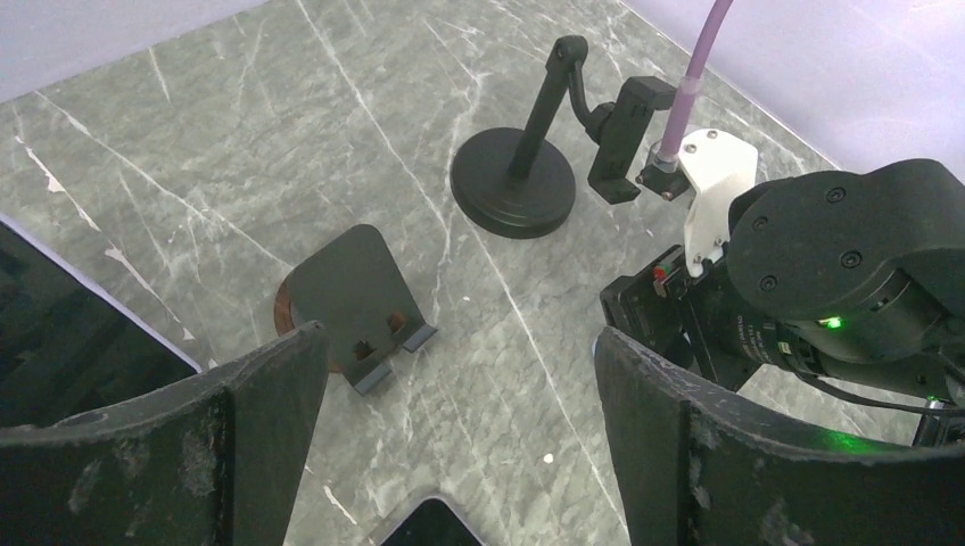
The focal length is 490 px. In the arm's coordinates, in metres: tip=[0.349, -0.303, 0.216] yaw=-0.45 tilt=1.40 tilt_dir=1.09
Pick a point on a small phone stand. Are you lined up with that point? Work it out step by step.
Small phone stand: pixel (355, 298)
Spot straight below the gripper: (412, 449)
Error right in the picture ≈ -0.046 m
Error up in the picture ≈ 0.080 m
Picture right, in the arm's axes = (cos(yaw), sin(yaw)) = (cos(-0.45), sin(-0.45)) = (0.900, -0.435)
Picture up, in the arm's axes = (-sin(yaw), cos(yaw)) = (0.435, 0.900)
Move = error right × picture right + error up × picture up = -0.046 × (0.900, -0.435) + 0.080 × (0.435, 0.900) = (-0.007, 0.092) m
Target = tip + move = (0.349, -0.303) + (-0.007, 0.092) = (0.342, -0.211) m
Length of the move = √((-0.007)² + 0.092²) = 0.092 m
Lined up (within 0.02 m)? 0.092 ≥ 0.02, so no
